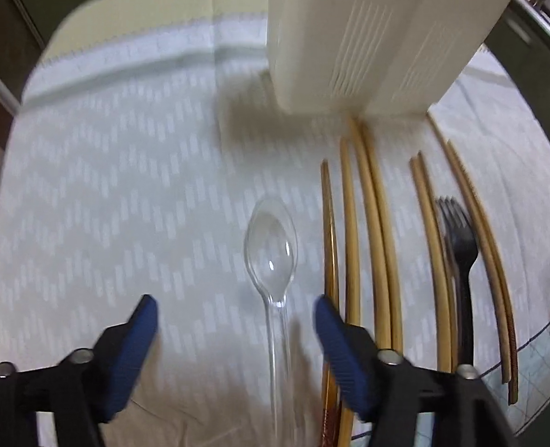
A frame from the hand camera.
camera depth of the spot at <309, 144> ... 18.5 cm
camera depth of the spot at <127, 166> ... 16.7 cm
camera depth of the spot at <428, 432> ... 13.2 cm
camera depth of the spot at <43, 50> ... 94.8 cm
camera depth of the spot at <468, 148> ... 20.6 cm
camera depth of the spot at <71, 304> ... 13.5 cm
